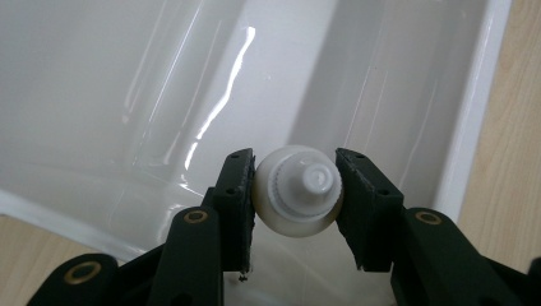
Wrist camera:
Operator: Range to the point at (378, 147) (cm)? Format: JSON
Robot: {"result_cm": 20.9}
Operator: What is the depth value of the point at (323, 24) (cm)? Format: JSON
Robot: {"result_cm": 22.6}
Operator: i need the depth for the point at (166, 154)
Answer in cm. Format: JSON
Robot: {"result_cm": 21.3}
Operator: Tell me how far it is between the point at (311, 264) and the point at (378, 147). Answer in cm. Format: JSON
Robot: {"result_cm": 10.0}
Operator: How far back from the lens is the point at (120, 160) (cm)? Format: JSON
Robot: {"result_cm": 21.3}
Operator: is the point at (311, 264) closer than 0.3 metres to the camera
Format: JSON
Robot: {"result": true}
